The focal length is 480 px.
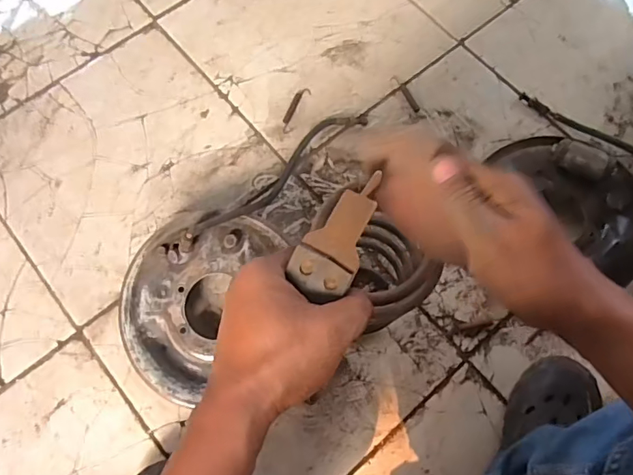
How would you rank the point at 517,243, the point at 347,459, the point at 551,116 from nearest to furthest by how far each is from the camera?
1. the point at 517,243
2. the point at 347,459
3. the point at 551,116

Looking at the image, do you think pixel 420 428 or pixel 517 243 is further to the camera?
pixel 420 428

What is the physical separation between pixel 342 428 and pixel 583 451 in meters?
0.313

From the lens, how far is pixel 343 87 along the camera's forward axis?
0.844 metres

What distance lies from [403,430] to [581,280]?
0.483 m

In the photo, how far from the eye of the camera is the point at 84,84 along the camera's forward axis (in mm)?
856

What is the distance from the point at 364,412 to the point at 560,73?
0.672 meters

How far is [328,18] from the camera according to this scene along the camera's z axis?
2.902ft

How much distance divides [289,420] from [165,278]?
266 mm

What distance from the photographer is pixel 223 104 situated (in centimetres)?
83.4

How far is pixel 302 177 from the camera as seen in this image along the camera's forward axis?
0.798 metres

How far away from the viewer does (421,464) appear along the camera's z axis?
25.70 inches

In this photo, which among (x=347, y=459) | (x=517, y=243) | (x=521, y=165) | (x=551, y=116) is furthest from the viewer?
(x=551, y=116)

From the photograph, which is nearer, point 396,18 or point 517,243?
point 517,243

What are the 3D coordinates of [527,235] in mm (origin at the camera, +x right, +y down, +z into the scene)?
(111, -1, 250)

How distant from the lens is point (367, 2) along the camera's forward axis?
0.897m

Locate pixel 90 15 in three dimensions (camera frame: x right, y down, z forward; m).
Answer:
(-0.408, -0.400, 0.893)

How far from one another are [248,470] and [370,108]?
67.5 cm

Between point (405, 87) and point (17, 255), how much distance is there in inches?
27.00

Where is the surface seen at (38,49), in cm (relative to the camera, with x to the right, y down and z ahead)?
(-49.0, -33.2, 87.7)

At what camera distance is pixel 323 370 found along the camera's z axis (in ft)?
0.863

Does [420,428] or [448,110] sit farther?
[448,110]

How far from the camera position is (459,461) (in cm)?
65.1
